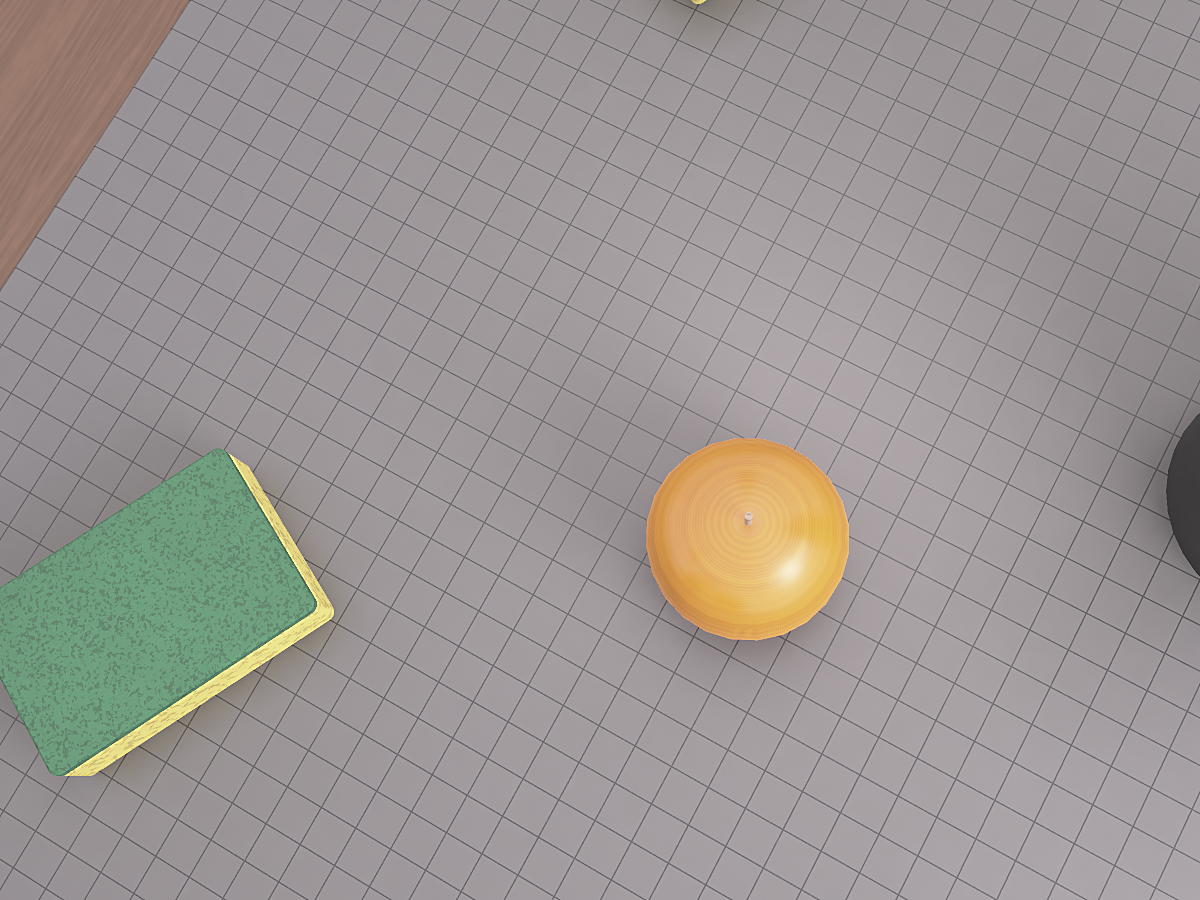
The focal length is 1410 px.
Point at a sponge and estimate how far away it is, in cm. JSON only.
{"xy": [152, 614], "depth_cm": 49.0}
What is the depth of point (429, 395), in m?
0.530
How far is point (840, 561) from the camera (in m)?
0.458
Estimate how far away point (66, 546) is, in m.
0.498
